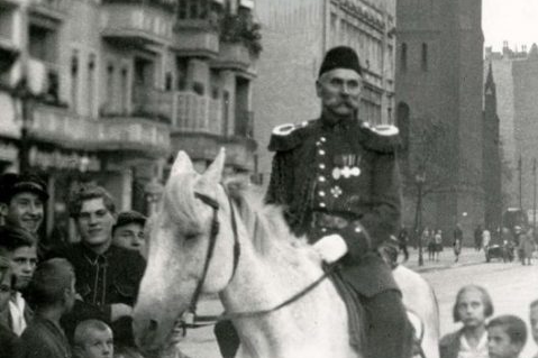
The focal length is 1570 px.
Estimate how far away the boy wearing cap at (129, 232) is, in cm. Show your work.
Opposite edges: (133, 210), (133, 251)
Real size ≈ 19.3 cm
Size in the image = 251 - 210 = 41 px
Distance = focal length · real size / size in the image = 1570 · 19.3 / 41 = 739.0 cm
